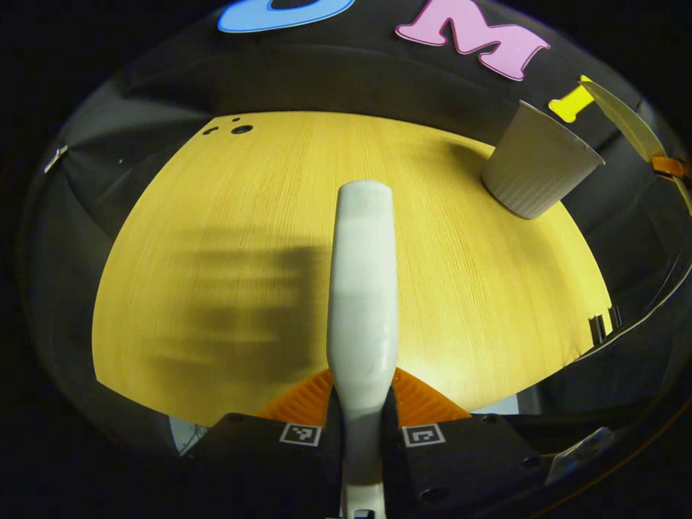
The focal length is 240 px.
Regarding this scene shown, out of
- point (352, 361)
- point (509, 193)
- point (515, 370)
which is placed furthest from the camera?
point (509, 193)

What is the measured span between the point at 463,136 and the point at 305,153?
1.675ft

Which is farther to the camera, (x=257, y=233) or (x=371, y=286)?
(x=257, y=233)

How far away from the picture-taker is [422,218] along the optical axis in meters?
0.34

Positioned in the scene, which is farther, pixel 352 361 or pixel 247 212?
pixel 247 212

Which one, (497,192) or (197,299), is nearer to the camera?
(197,299)

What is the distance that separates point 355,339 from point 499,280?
0.30 m

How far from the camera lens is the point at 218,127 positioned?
17.77 inches

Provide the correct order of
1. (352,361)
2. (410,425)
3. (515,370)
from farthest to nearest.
(515,370), (352,361), (410,425)

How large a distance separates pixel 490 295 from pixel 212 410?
1.289 feet

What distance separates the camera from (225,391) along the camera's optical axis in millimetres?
183

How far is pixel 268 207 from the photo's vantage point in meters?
0.31

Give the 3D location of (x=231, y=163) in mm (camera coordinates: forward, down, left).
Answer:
(366, -208, 222)

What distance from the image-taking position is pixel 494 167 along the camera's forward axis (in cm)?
37.2

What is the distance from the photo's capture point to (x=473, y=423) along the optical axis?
0.06m

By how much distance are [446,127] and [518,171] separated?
33.7 centimetres

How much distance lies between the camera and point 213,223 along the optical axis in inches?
11.48

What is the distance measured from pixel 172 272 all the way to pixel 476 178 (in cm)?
60.2

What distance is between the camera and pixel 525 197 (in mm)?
333

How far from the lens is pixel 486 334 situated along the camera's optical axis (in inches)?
9.74

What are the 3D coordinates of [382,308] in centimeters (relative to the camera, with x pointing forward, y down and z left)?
(10.9, 2.7, -1.8)

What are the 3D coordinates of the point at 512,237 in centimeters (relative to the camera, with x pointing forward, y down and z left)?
(34.8, -4.9, -31.0)

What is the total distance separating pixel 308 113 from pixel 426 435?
708mm
